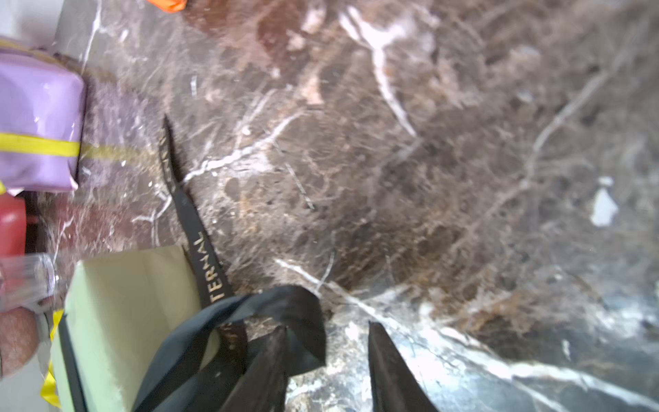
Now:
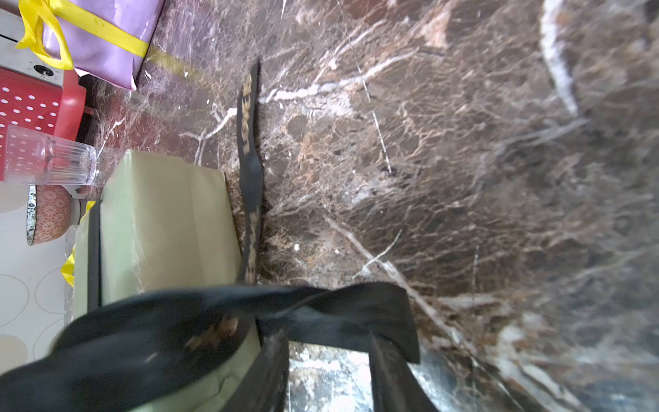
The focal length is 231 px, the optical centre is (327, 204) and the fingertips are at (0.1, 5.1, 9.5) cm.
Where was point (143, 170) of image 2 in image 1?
[97, 276]
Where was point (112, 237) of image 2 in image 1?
[83, 348]
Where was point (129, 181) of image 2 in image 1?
[85, 292]
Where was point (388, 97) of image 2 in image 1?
[294, 149]
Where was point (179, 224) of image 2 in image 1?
[149, 311]
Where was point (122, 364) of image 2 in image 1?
out of view
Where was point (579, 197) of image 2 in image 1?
[434, 194]
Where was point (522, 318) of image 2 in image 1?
[429, 294]
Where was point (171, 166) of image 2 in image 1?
[125, 260]
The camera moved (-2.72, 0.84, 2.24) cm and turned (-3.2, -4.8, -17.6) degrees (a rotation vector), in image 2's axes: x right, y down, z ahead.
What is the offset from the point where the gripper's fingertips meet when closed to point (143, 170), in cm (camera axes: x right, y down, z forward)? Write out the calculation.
Same point in image 1: (97, 276)
Lens distortion: small, but non-square pixels can throw off triangulation
Estimated depth ≈ 13.9 cm
Right of the camera = (x − centre x) × depth / focal length = (143 − 327) × 13.9 / 231 = -11.1 cm
Down from the camera = (y − centre y) × depth / focal length = (170 − 204) × 13.9 / 231 = -2.0 cm
Offset = (right, down, depth) − fingertips = (-11.1, -2.0, 13.9) − (0.1, 5.1, 9.5) = (-11.2, -7.1, 4.4) cm
Is that point where the fingertips would close? no
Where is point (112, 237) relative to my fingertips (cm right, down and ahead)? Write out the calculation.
Same point in image 1: (83, 348)
Lens distortion: small, but non-square pixels can throw off triangulation
Estimated depth ≈ 13.8 cm
Right of the camera = (x − centre x) × depth / focal length = (112 − 327) × 13.8 / 231 = -12.8 cm
Down from the camera = (y − centre y) × depth / focal length = (237 − 204) × 13.8 / 231 = 2.0 cm
Offset = (right, down, depth) − fingertips = (-12.8, 2.0, 13.8) − (0.1, 5.1, 9.5) = (-12.9, -3.1, 4.3) cm
Is that point where the fingertips would close? no
